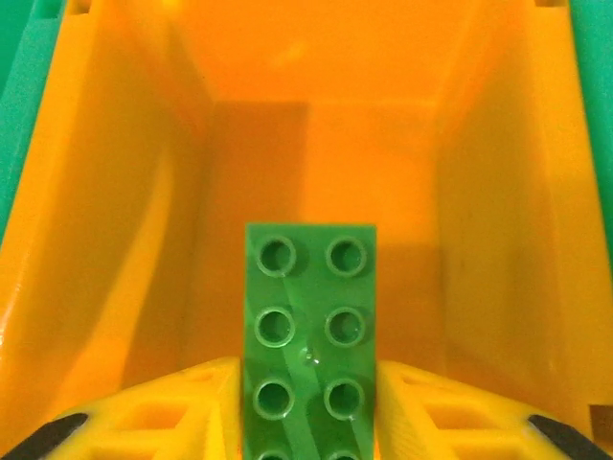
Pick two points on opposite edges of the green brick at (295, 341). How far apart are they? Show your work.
Actual size ≈ 2.9 cm
Edges: (244, 341), (374, 341)
Size in pixels = 374 - 244 = 130 px
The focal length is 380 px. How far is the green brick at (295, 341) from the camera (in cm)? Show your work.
Depth = focal length × actual size / size in pixels = 380 × 2.9 / 130 = 8.5 cm
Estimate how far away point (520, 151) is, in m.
0.08
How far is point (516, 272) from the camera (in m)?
0.08
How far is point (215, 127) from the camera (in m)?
0.17
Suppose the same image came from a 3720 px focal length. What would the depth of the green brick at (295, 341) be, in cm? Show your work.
Depth = focal length × actual size / size in pixels = 3720 × 2.9 / 130 = 83.0 cm
